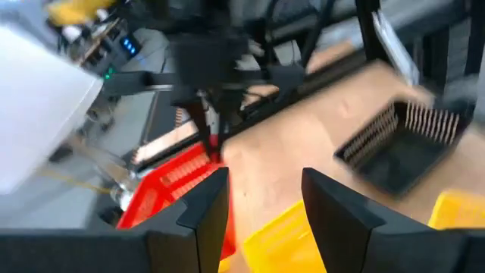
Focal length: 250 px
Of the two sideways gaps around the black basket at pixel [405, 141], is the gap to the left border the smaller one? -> no
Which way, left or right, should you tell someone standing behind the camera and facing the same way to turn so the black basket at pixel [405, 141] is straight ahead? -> right
